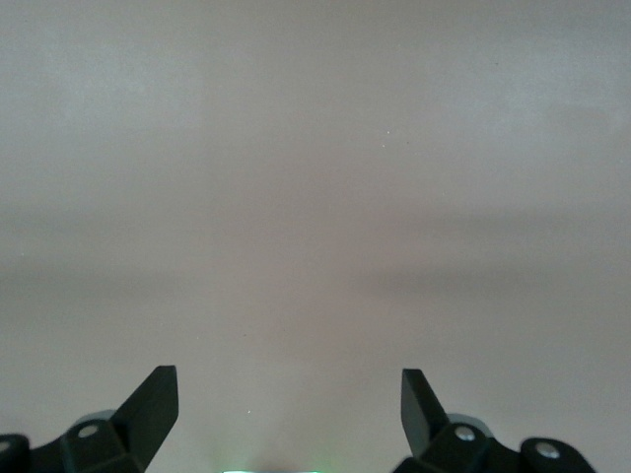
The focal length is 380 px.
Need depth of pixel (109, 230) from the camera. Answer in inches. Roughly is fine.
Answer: Somewhere near 22 in.
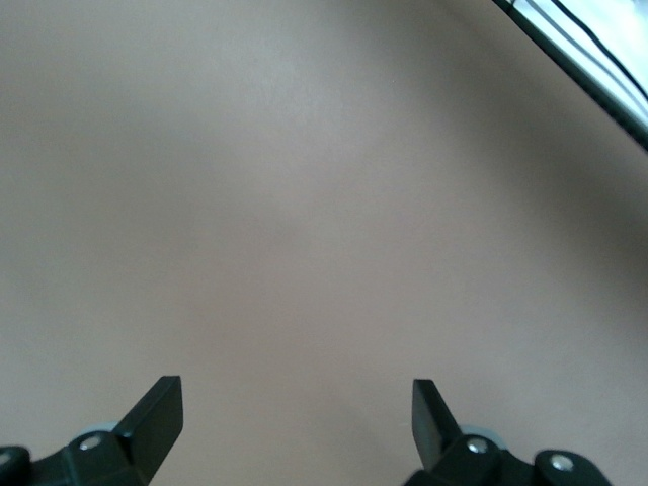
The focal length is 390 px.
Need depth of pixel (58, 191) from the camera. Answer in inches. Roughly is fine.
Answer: Somewhere near 18 in.
